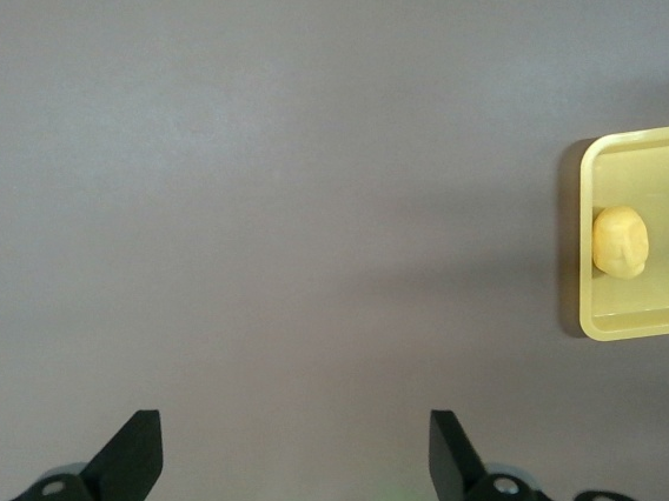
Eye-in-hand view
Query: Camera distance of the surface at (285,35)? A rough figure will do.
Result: 53 cm.
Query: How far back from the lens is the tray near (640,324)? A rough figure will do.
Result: 60 cm.
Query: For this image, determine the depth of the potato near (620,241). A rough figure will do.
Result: 55 cm.
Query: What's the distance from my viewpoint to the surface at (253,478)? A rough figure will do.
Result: 64 cm.
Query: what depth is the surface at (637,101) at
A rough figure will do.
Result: 55 cm.
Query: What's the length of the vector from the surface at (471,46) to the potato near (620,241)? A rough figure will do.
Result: 29 cm.
